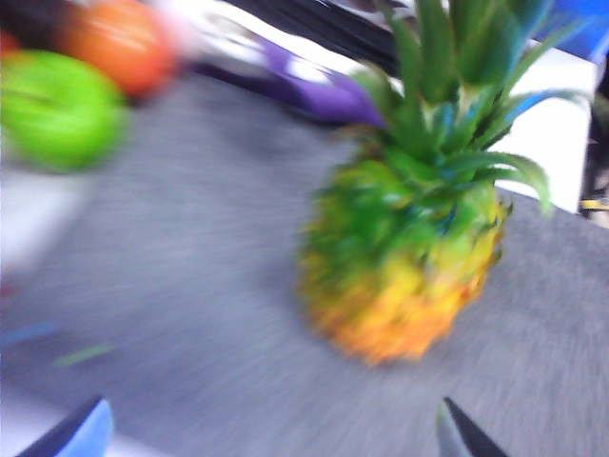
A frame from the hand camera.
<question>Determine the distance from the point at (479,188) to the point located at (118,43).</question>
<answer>~28.2 cm</answer>
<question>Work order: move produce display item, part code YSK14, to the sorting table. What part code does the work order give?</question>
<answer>Part code YSK14</answer>
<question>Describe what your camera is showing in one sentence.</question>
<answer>A blurry view of a grey surface with a pineapple with green leaves standing on it, a round green fruit-like object and an orange one at the upper left, and a purple and white item behind.</answer>
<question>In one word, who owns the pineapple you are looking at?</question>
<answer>Unknown</answer>
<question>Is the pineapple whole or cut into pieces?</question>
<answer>The pineapple is whole, with its leaves still attached.</answer>
